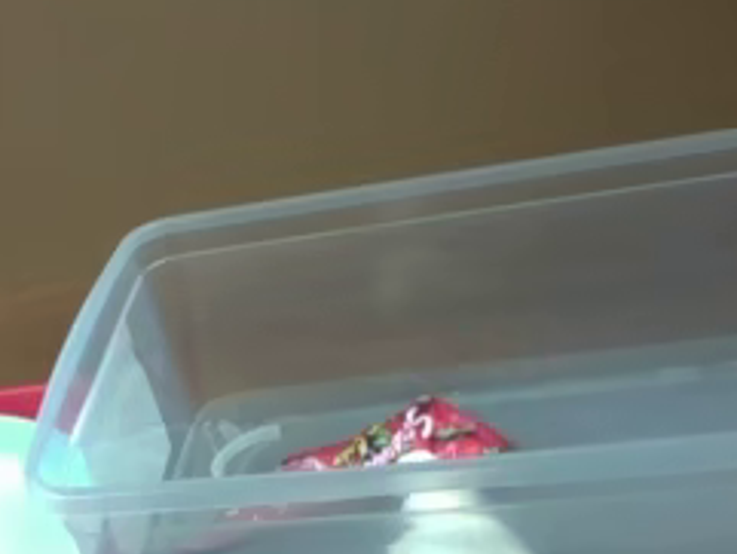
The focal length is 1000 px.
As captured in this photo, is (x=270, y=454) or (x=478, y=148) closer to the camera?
(x=270, y=454)

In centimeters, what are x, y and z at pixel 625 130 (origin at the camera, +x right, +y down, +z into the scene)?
(14.1, -8.4, 60.8)

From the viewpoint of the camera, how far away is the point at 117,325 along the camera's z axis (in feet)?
1.15

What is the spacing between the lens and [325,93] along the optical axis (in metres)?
0.58

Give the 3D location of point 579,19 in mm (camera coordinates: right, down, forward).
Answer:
(111, -140, 578)

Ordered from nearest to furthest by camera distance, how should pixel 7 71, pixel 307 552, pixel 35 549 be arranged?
pixel 307 552, pixel 35 549, pixel 7 71

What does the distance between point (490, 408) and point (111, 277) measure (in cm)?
16.7

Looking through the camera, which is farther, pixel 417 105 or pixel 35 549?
pixel 417 105

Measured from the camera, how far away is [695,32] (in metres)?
0.59

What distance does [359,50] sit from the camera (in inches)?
22.64

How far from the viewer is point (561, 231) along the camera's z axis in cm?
40.7

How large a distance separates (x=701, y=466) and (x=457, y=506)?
0.05 m

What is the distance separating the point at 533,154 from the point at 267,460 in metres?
0.28

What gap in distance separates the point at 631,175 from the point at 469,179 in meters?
0.06

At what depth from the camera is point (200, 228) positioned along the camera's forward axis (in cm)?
39.6

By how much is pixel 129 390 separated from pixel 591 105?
0.35m

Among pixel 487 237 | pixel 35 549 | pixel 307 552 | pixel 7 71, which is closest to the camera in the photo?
pixel 307 552

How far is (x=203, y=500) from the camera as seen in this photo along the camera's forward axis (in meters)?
0.25

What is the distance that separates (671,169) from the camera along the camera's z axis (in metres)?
0.40

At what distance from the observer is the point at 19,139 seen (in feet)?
1.91

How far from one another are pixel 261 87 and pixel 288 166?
51mm

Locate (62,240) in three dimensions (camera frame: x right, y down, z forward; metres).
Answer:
(-0.195, -0.024, 0.612)

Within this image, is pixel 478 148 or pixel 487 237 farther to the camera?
pixel 478 148
